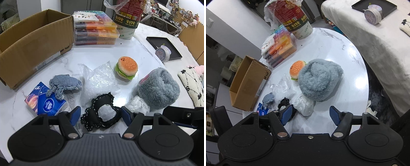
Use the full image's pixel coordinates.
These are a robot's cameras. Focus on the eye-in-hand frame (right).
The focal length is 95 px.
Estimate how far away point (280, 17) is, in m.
0.26
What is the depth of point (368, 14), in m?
0.47
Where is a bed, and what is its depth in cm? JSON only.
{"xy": [378, 38], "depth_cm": 45.5}
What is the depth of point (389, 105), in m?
0.63
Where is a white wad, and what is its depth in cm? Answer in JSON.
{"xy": [305, 106], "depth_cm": 20.9}
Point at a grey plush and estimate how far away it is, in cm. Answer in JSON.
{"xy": [319, 80], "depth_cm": 16.9}
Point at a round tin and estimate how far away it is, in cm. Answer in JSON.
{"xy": [372, 14], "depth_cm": 42.4}
